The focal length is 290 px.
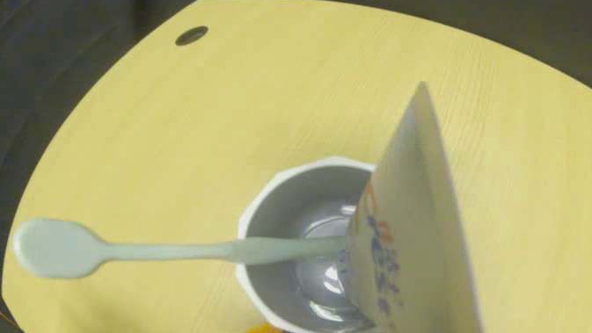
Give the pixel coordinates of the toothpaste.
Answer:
(420,248)

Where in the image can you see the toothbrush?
(134, 250)

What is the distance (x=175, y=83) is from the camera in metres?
0.314

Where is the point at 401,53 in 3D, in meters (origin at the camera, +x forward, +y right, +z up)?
(0.283, 0.113, 0.150)

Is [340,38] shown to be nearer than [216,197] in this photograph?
No

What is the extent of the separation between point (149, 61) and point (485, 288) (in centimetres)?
50.1

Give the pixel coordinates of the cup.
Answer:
(274, 221)

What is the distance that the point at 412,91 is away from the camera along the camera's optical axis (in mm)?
251

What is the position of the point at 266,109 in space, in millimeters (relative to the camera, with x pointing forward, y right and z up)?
(265, -29, 62)

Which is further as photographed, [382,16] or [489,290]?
[382,16]

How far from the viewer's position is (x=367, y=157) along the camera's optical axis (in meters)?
0.223

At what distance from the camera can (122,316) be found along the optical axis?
192 mm

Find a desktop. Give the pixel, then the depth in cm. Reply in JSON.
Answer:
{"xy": [191, 34], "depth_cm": 37.0}

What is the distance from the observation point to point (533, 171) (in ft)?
0.620

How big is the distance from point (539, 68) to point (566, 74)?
0.088m

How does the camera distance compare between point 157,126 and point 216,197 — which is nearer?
point 216,197

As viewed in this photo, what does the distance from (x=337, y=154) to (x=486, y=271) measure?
0.159 m

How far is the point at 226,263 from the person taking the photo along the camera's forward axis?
203 millimetres

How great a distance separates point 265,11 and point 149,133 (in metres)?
0.263

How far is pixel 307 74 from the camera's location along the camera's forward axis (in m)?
0.281

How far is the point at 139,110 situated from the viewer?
0.304 meters
